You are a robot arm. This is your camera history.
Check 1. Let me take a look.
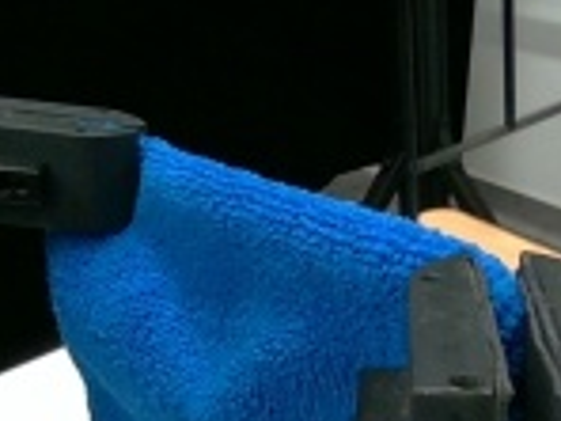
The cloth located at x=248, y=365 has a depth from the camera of 0.162 meters.
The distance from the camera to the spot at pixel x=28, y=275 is 1.588 meters.
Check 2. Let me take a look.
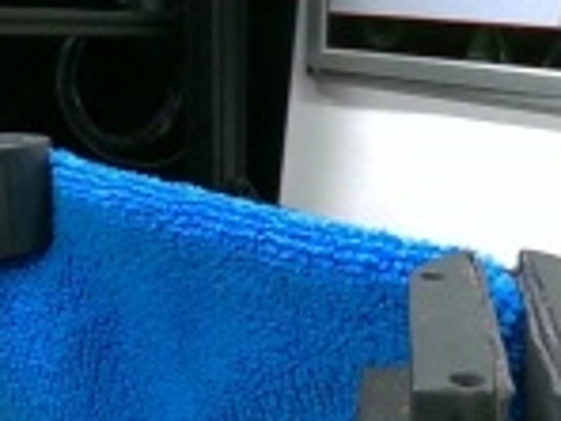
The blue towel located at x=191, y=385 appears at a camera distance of 0.168 meters.
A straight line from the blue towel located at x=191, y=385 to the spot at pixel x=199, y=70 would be 1.353 meters long.
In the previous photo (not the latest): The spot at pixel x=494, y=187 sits 1.966 meters from the camera.
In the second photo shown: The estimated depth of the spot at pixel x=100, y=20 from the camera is 1.421 meters.
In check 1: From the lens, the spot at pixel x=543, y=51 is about 1.716 meters away.
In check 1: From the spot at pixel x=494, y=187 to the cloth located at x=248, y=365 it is 1.883 meters.
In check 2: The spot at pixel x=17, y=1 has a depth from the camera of 1.398 meters.
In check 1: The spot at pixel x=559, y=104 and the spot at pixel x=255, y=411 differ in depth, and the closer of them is the spot at pixel x=255, y=411.
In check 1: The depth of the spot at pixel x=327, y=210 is 0.139 meters.
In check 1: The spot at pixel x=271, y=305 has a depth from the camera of 0.157 meters.
